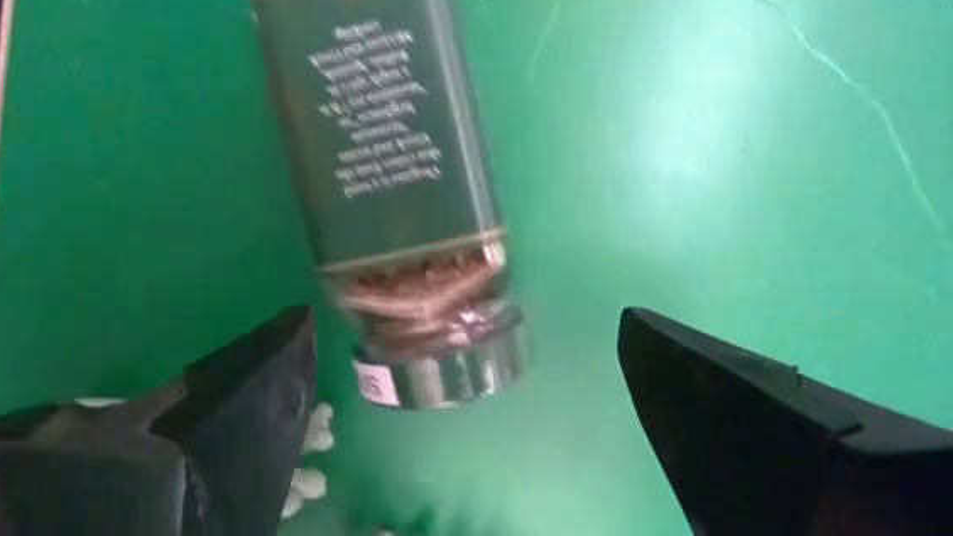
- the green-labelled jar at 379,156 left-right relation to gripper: left
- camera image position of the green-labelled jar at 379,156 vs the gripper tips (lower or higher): higher
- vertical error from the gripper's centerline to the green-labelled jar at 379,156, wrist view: 30 mm up
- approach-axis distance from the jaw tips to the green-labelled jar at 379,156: 16 mm
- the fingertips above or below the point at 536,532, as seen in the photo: above
